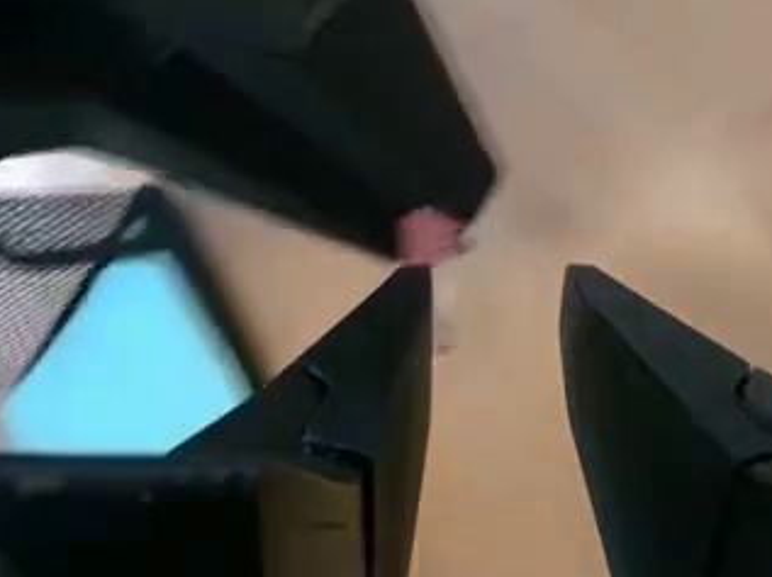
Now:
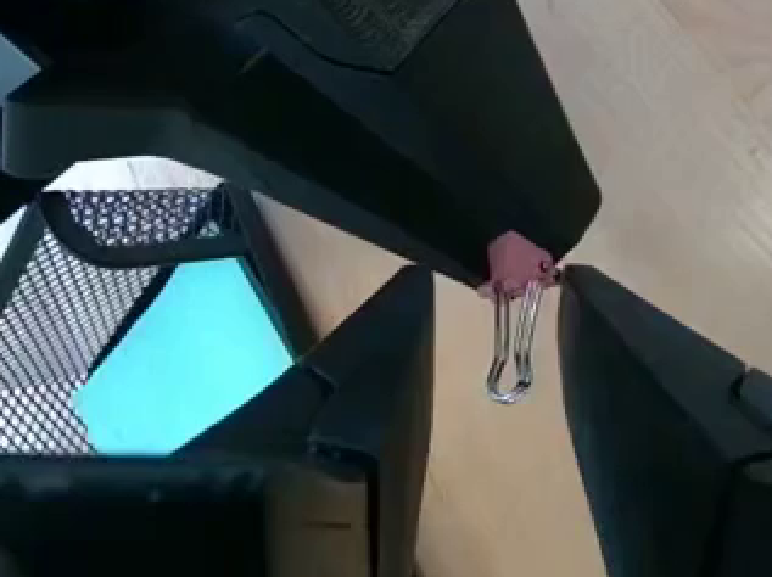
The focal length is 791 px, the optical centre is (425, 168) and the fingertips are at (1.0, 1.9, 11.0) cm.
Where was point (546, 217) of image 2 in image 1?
[450, 189]
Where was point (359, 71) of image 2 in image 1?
[265, 58]
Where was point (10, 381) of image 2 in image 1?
out of view
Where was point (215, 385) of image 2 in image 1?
[146, 389]
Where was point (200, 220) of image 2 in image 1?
[122, 223]
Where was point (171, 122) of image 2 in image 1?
[86, 116]
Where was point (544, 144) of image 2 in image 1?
[445, 120]
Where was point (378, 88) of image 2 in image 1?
[284, 73]
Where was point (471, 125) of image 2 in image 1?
[371, 108]
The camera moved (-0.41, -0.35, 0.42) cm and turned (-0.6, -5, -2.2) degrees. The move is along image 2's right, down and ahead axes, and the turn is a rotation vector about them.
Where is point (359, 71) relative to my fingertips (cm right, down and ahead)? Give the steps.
In image 1: (265, 58)
Lens distortion: small
Corrected for the turn = (265, 58) rotated by (0.6, 5, 2.2) degrees = (340, 46)
Disparity in y = 46 - 71 = -25 px
Pixels from centre = 46 - 168 = -122 px
Depth = (focal length * move down - pixels from centre * move ahead) / disparity = (791 * (-0.35) - (-122) * 0.42) / (-25) = (-276.85 - (-51.24)) / (-25) = -225.61 / (-25) = 9.0 cm
Right of the camera = (x - centre x) * depth / focal length = (359 - 425) * 9.0 / 791 = -0.8 cm
Down from the camera = (y - centre y) * depth / focal length = (71 - 168) * 9.0 / 791 = -1.1 cm
Offset = (right, down, depth) - fingertips = (-0.8, -1.1, 9.0) - (1.0, 1.9, 11.0) = (-1.8, -3.0, -2.0) cm
Between the fingers? no
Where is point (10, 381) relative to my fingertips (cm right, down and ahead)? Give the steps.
In image 1: out of view, so can't triangulate
Depth ~ 21.6 cm
Right of the camera = (x - centre x) * depth / focal length = (10 - 425) * 21.6 / 791 = -11.3 cm
Down from the camera = (y - centre y) * depth / focal length = (381 - 168) * 21.6 / 791 = 5.8 cm
Offset = (right, down, depth) - fingertips = (-11.3, 5.8, 21.6) - (1.0, 1.9, 11.0) = (-12.3, 3.9, 10.6) cm
Between the fingers? no
